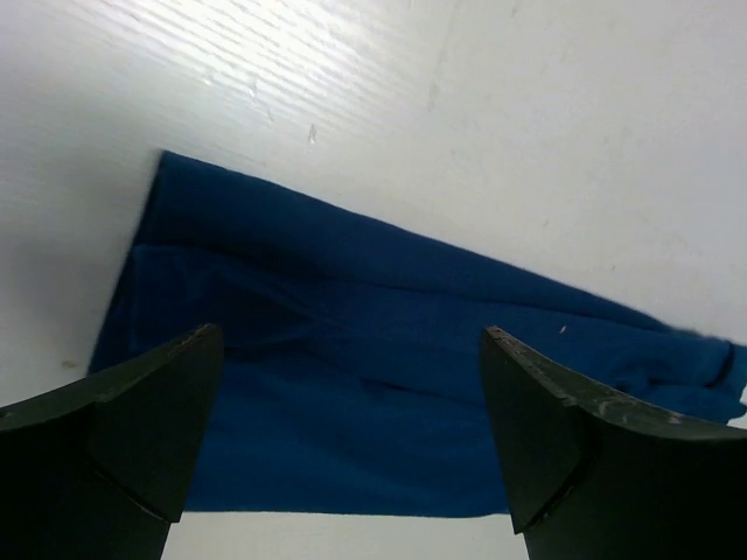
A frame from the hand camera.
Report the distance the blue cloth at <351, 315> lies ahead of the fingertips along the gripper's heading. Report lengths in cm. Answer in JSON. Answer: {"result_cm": 6.9}
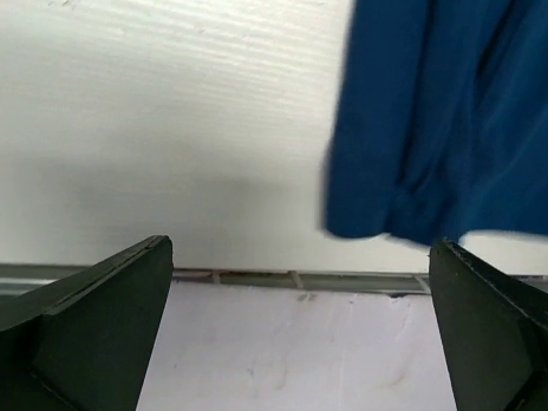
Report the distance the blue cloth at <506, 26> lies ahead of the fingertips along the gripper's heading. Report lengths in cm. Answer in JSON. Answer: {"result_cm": 14.5}
